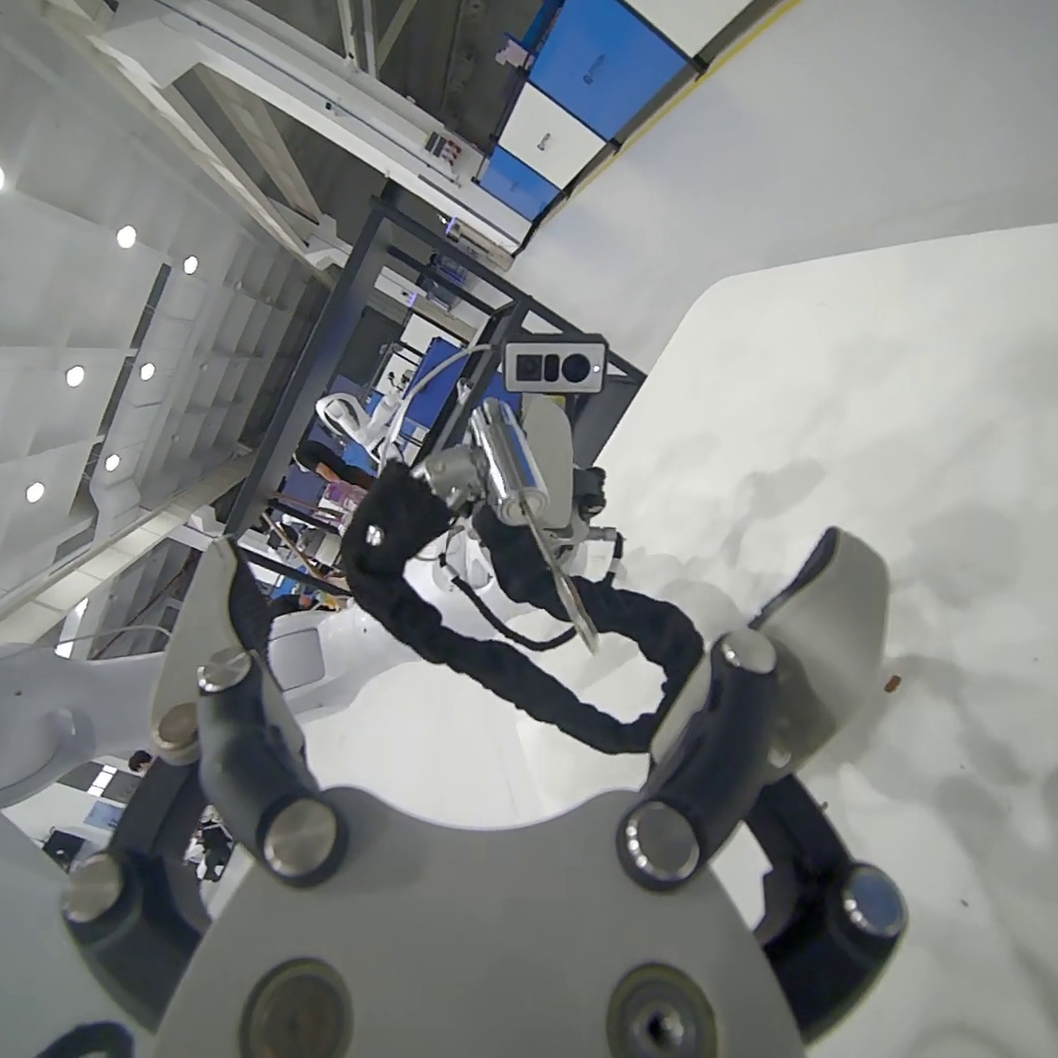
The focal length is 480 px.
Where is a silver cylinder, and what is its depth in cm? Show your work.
Pixel: (515, 483)
Edge pixels: (486, 468), (531, 453)
Span in the image = √((531 - 486)² + (468 - 453)²) = 47 px
Actual span ≈ 1.6 cm
Distance from the camera = focal length × actual span / span in the image = 480 × 1.6 / 47 = 16.3 cm
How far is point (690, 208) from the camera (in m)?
2.594
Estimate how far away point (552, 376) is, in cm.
29.3
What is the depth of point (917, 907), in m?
0.201
